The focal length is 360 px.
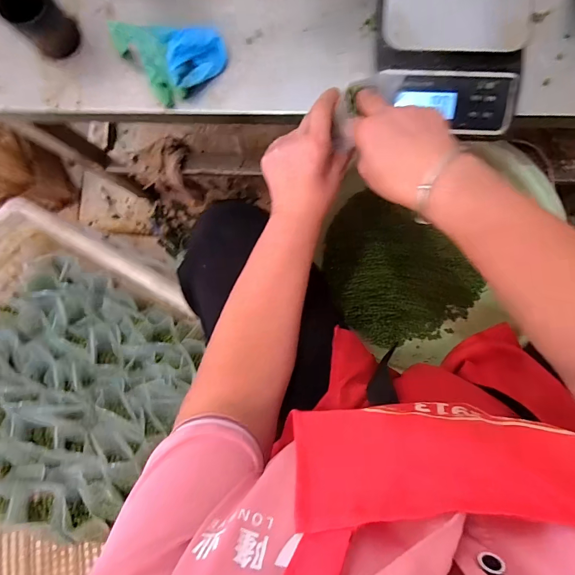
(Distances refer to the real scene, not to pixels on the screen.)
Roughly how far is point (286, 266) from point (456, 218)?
0.511 ft

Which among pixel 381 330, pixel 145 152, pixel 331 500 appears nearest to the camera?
pixel 331 500

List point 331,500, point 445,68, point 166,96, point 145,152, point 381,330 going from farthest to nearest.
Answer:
point 145,152, point 381,330, point 166,96, point 445,68, point 331,500

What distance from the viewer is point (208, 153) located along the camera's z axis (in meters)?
0.902

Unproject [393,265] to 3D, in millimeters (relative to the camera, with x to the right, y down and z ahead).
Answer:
(178, -36, 581)

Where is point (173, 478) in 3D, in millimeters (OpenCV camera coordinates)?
(-76, 128, 241)

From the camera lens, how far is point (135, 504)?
239 millimetres

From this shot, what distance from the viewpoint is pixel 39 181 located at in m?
0.854

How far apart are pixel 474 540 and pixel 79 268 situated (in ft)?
2.052

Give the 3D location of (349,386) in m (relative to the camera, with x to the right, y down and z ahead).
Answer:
(0.073, 0.113, 0.398)

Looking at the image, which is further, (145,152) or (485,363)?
(145,152)

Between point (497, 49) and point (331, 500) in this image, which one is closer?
point (331, 500)

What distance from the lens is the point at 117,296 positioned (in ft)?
1.943

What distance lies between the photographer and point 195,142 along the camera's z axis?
88.5 centimetres

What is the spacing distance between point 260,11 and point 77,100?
248mm

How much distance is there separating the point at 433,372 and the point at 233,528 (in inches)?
12.05

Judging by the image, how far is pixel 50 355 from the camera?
0.554 metres

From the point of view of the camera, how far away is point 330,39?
43.1 cm

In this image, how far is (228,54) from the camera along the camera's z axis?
44.3 cm

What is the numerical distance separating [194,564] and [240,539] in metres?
0.024

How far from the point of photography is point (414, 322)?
61.6cm

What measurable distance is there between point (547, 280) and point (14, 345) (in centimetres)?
65.4

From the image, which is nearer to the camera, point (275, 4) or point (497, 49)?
point (497, 49)
